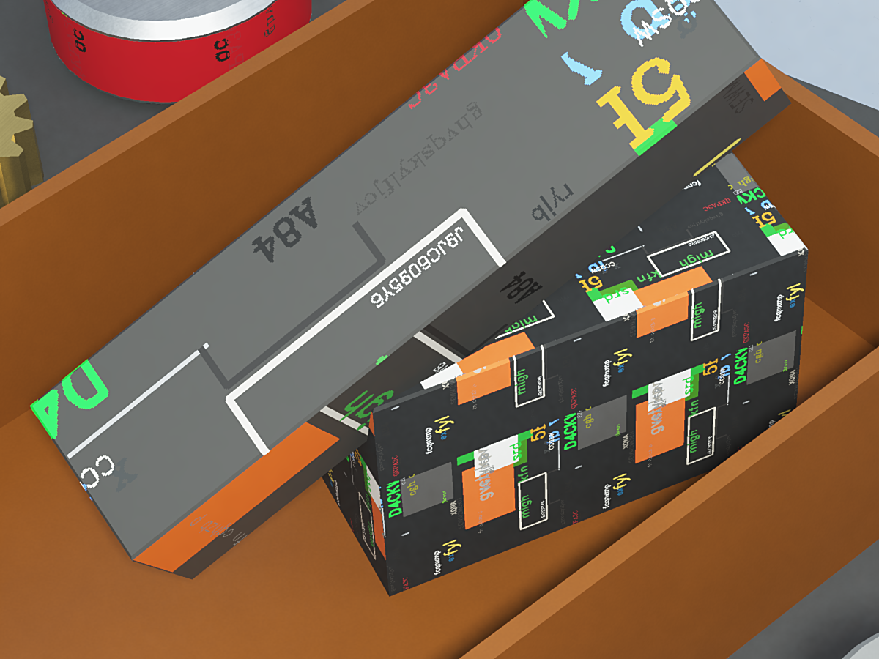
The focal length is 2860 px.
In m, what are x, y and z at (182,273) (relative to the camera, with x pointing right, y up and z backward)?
(-0.074, 0.016, -0.828)

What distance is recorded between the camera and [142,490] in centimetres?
69.7

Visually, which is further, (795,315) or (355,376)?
(795,315)

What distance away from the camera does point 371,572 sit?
30.33 inches

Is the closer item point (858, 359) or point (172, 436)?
point (172, 436)

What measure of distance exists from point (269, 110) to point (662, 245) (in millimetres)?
134

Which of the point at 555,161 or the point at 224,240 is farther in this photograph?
the point at 224,240

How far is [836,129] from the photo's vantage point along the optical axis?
2.544 feet

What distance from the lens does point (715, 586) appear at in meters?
0.721

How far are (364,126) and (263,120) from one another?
0.144 feet

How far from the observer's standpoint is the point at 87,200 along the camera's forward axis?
30.77 inches

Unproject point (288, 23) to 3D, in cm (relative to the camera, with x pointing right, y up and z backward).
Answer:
(-4.7, 9.6, -89.9)

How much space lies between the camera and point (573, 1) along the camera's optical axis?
0.689 metres

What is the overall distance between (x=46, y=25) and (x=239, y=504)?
0.276 metres

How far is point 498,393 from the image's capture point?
2.377ft

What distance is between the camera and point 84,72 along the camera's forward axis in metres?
0.900

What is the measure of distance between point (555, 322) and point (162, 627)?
0.136 metres

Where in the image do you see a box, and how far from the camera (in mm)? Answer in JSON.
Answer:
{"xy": [400, 263], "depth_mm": 689}
